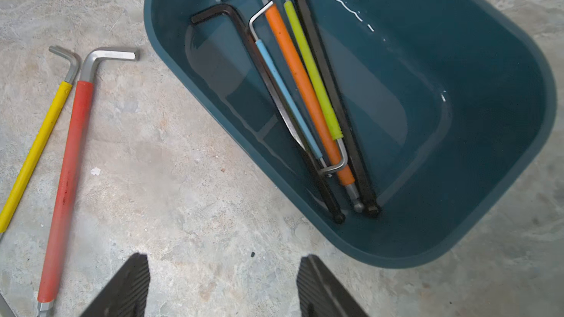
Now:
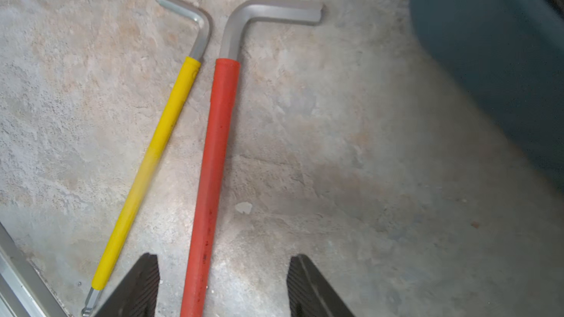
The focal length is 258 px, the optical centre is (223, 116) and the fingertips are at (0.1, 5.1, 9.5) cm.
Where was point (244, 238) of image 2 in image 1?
[94, 191]
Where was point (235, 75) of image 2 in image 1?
[89, 90]
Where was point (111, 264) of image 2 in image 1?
[9, 215]
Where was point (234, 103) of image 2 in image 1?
[91, 107]
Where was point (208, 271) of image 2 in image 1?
[71, 214]
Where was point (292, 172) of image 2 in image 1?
[124, 147]
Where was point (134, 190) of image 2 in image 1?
[25, 164]
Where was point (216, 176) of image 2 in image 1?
[75, 151]
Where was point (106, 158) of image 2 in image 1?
[12, 146]
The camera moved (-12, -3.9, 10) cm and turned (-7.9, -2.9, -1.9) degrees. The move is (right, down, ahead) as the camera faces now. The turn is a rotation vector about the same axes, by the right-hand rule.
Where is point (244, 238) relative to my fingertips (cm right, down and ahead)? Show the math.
Match in image 1: (94, 191)
Lens distortion: small
With the camera's turn undone = (94, 191) rotated by (7.9, 2.9, 1.9) degrees = (112, 149)
Disparity in x = 112 − 244 = -132 px
Pixels from centre = 112 − 223 = -111 px
Depth = (focal length × move right − pixels from centre × move ahead) ÷ disparity = (258 × (-12) − (-111) × 10) ÷ (-132) = (-3096 − (-1110)) ÷ (-132) = -1986 ÷ (-132) = 15.0 cm
Right of the camera ≈ 1.2 cm
Down from the camera ≈ 6.6 cm
Offset = (right, down, depth) − fingertips = (1.2, 6.6, 15.0) − (0.1, 5.1, 9.5) = (1.1, 1.5, 5.5) cm
Between the fingers? no
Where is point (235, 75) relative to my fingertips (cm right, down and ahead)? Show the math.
Match in image 1: (89, 90)
Lens distortion: small
With the camera's turn undone = (89, 90) rotated by (7.9, 2.9, 1.9) degrees = (104, 50)
Disparity in x = 104 − 235 = -131 px
Pixels from centre = 104 − 223 = -119 px
Depth = (focal length × move right − pixels from centre × move ahead) ÷ disparity = (258 × (-12) − (-119) × 10) ÷ (-131) = (-3096 − (-1190)) ÷ (-131) = -1906 ÷ (-131) = 14.5 cm
Right of the camera = (x − centre x) × depth ÷ focal length = (235 − 223) × 14.5 ÷ 258 = 0.7 cm
Down from the camera = (y − centre y) × depth ÷ focal length = (75 − 116) × 14.5 ÷ 258 = -2.3 cm
Offset = (right, down, depth) − fingertips = (0.7, -2.3, 14.5) − (0.1, 5.1, 9.5) = (0.6, -7.4, 5.0) cm
Between the fingers? no
